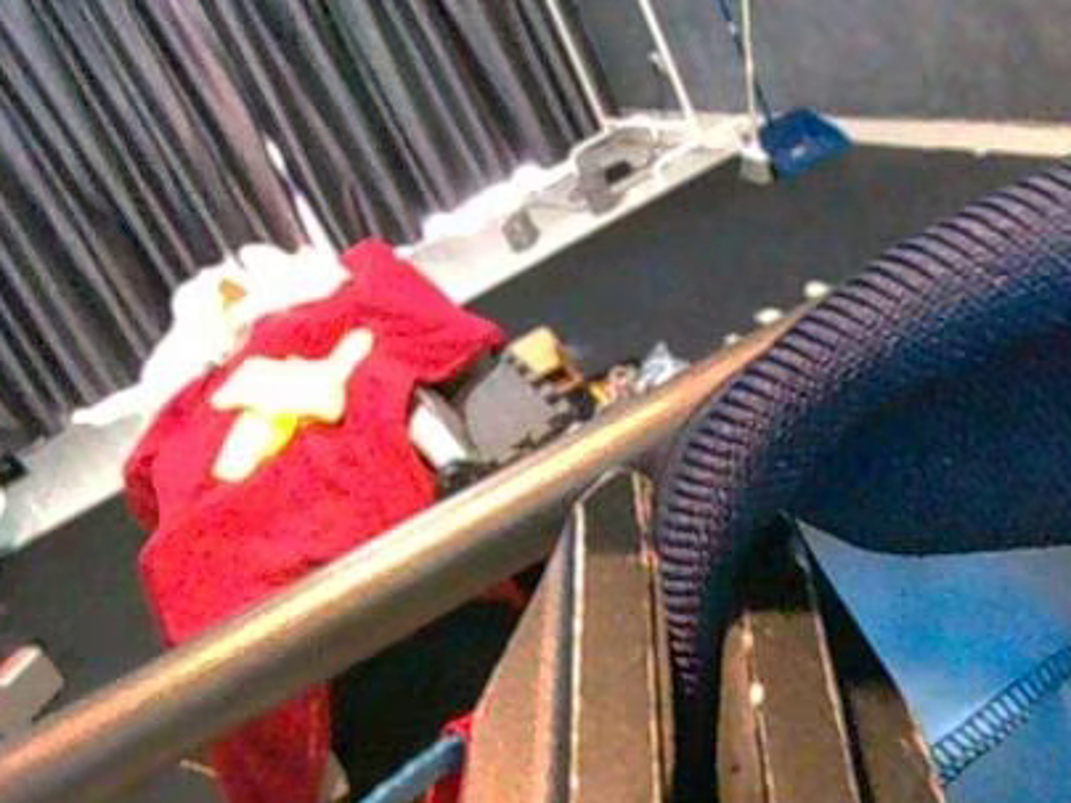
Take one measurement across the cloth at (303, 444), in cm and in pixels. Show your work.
Real size ≈ 52.4 cm
Opposite edges: (142, 573), (467, 314)
Size in pixels = √((467 - 142)² + (573 - 314)²) = 416 px
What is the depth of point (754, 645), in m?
0.073
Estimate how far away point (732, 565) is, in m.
0.078
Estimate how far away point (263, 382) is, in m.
1.340
